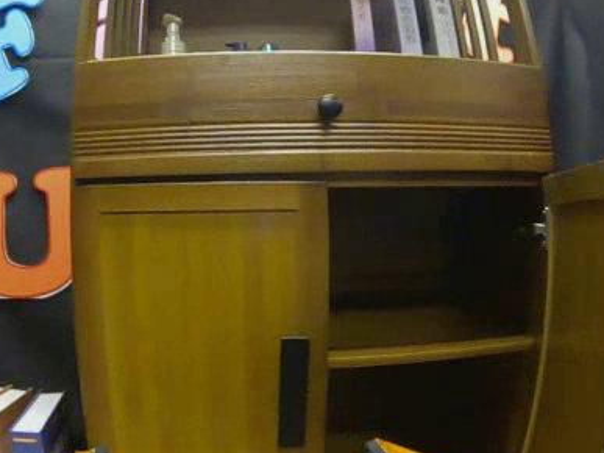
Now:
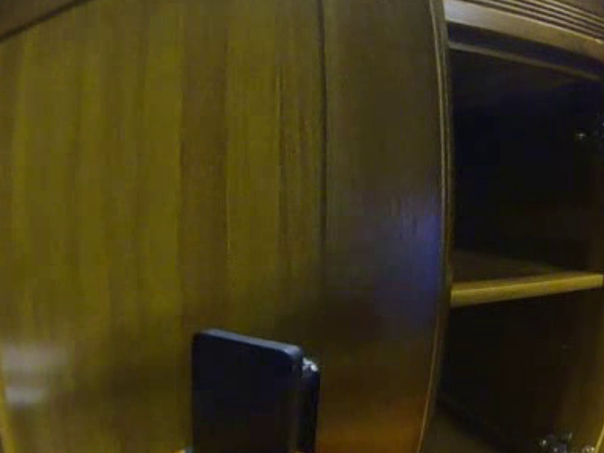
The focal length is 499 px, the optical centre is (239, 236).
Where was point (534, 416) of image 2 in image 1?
[495, 442]
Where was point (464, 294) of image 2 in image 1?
[397, 356]
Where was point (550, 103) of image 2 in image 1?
[506, 198]
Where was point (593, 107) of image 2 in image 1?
[531, 206]
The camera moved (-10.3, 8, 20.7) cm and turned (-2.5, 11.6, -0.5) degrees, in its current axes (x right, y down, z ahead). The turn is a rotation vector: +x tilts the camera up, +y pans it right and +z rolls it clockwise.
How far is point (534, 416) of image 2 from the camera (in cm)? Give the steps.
Match in image 1: (495, 442)
Lens distortion: too large to triangulate
Depth ≈ 47.8 cm
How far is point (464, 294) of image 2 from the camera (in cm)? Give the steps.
Match in image 1: (397, 356)
Lens distortion: too large to triangulate
Depth ≈ 34.6 cm
